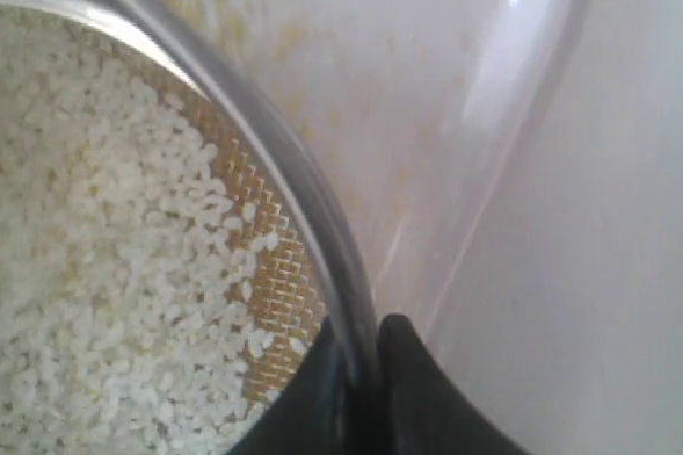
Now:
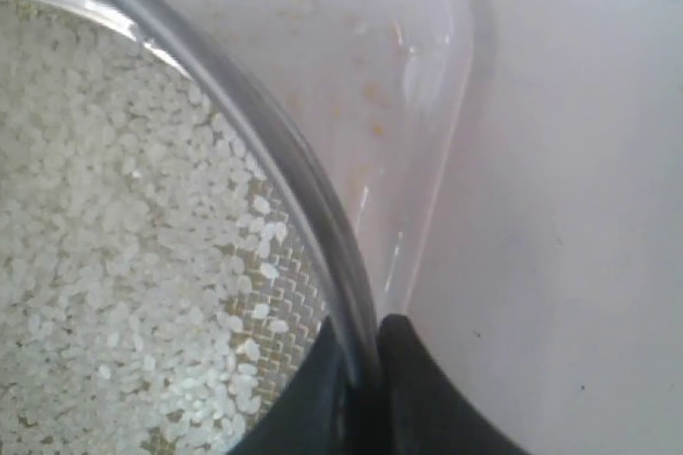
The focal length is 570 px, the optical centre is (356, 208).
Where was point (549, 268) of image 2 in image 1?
[573, 259]
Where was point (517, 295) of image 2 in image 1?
[541, 279]
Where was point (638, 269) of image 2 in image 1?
[654, 271]
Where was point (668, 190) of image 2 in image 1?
out of view
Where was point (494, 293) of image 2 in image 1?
[520, 274]
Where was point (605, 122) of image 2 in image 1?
[647, 134]
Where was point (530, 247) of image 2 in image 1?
[560, 238]
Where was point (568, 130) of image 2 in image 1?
[612, 137]
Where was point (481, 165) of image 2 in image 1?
[528, 157]
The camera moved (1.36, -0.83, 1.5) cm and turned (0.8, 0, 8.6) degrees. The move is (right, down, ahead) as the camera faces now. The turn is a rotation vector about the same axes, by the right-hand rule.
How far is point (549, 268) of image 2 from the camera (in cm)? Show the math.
Same point in image 1: (573, 259)
Lens distortion: small
Without the rotation = (573, 259) rotated by (-0.8, 0, -8.6) degrees = (579, 234)
Shift in y = 234 − 268 = -34 px
Pixels from centre = 234 − 208 = 26 px
Depth = (focal length × move down − pixels from centre × move ahead) / shift = (570 × (-0.83) − 26 × 1.5) / (-34) = (-473.1 − 39) / (-34) = -512.1 / (-34) = 15.1 cm
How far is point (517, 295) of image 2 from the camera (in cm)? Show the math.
Same point in image 1: (541, 279)
Lens distortion: small
Without the rotation = (541, 279) rotated by (-0.8, 0, -8.6) degrees = (550, 259)
Shift in y = 259 − 295 = -36 px
Pixels from centre = 259 − 208 = 51 px
Depth = (focal length × move down − pixels from centre × move ahead) / shift = (570 × (-0.83) − 51 × 1.5) / (-36) = (-473.1 − 76.5) / (-36) = -549.6 / (-36) = 15.3 cm
